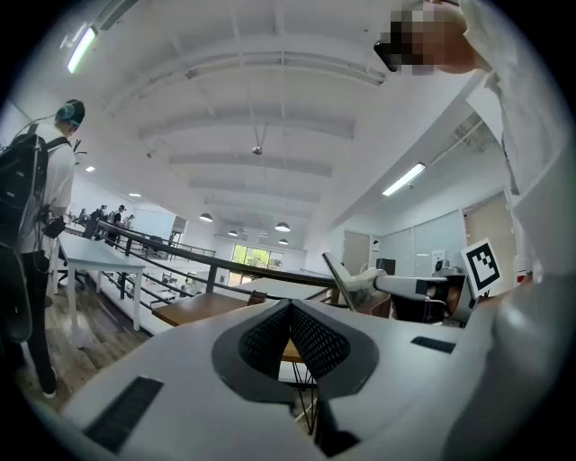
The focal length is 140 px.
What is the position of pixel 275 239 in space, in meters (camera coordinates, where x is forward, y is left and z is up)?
(7.471, 0.710, -0.467)

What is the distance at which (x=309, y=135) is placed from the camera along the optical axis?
2649mm

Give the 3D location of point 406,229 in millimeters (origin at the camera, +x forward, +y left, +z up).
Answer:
(2953, -3093, 62)

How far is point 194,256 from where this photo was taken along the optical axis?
1170 mm

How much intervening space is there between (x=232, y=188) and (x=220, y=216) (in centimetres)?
293.1

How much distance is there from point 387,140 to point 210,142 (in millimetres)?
4120

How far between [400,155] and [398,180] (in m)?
0.408

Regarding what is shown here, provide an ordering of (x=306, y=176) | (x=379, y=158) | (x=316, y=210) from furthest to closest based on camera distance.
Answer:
(x=316, y=210), (x=306, y=176), (x=379, y=158)

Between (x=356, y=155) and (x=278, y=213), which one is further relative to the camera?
(x=278, y=213)

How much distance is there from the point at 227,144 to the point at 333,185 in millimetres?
3101

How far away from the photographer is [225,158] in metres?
3.759

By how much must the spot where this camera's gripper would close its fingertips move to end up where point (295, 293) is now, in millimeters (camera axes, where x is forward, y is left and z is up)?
(2512, -131, -1192)

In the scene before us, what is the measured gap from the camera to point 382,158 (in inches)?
52.82

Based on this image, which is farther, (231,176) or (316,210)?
(316,210)

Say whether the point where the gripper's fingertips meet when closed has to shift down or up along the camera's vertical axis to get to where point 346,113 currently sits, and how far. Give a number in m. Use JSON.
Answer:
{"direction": "up", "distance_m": 2.243}

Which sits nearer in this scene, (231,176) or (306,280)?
(306,280)

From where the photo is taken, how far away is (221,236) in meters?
7.242

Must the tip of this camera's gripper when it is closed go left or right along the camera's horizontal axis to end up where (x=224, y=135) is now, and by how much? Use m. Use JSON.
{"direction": "left", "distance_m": 1.637}

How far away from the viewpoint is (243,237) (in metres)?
7.481

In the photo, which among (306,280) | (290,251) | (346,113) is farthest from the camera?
(290,251)

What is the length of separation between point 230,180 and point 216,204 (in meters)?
1.917

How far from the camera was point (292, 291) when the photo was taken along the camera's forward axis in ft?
8.646

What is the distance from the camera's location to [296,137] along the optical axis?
9.077 feet

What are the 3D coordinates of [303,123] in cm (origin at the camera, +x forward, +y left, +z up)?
(231.5, -29.9, 215.7)

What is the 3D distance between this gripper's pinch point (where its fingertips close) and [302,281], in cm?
112.7

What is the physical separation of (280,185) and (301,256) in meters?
4.183

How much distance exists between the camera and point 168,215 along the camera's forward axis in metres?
5.477
